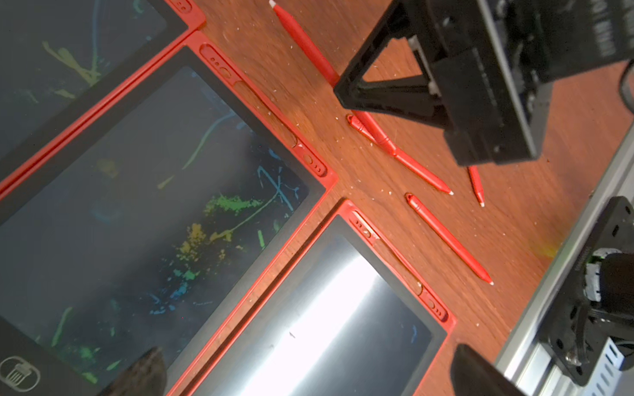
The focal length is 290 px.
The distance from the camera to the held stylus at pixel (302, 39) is 22.3 centimetres.
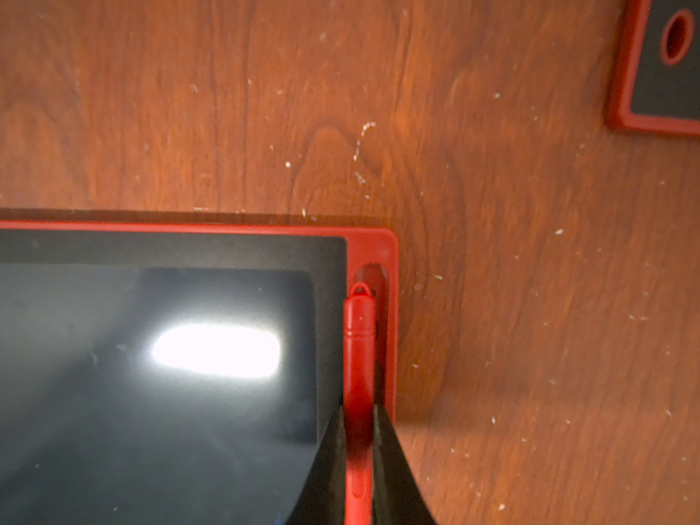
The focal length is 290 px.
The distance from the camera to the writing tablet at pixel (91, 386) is 9.9 centimetres.
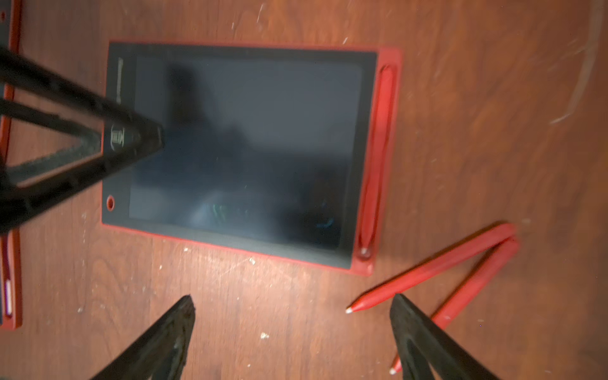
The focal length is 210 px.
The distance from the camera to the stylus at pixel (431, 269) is 14.1 centimetres.
